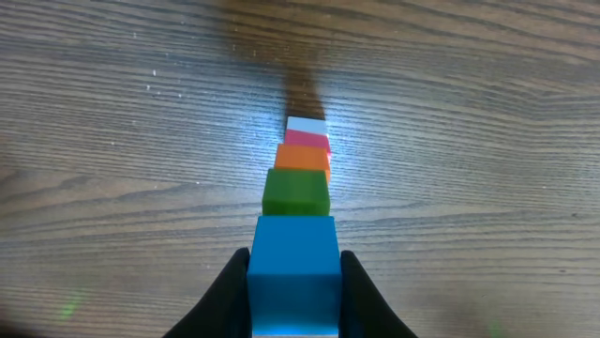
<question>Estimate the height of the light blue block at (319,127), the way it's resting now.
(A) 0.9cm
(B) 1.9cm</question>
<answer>B</answer>
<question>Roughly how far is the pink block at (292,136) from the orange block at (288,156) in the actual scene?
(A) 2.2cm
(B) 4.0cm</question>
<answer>B</answer>
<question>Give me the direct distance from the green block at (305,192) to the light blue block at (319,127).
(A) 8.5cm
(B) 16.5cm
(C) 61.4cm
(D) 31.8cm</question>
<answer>A</answer>
